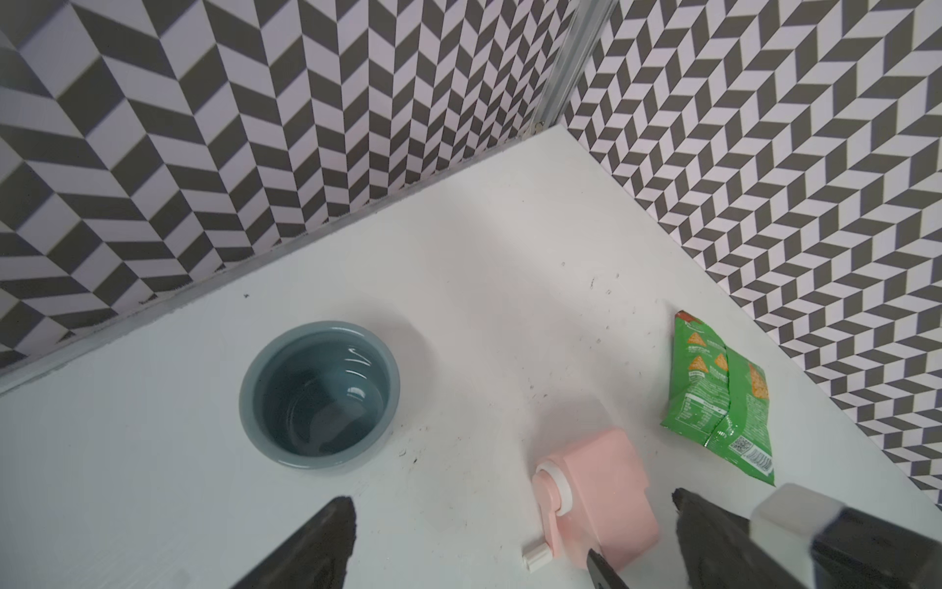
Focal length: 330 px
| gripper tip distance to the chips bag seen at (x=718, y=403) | 33.2 centimetres |
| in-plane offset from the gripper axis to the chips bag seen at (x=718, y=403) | 22.5 centimetres to the right and 14.0 centimetres down |
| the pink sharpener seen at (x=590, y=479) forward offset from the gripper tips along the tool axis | 9.8 centimetres |
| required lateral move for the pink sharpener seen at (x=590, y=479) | right |
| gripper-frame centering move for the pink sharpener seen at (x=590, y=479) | 6.6 centimetres to the right and 11.6 centimetres down |
